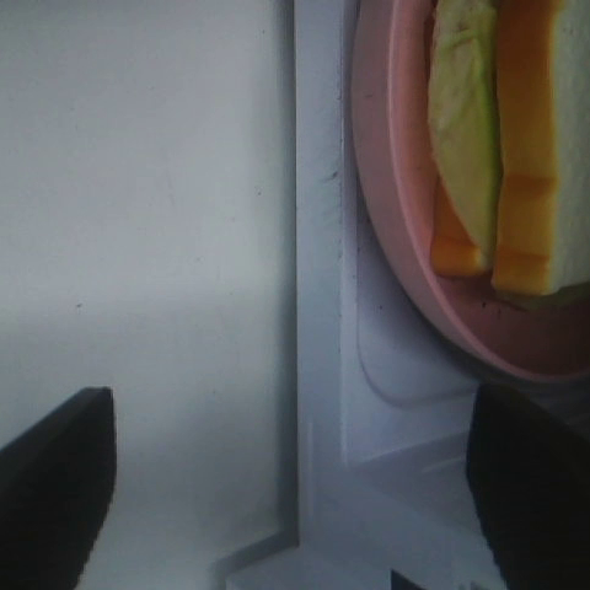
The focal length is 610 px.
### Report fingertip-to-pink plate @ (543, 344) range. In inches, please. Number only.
6.3

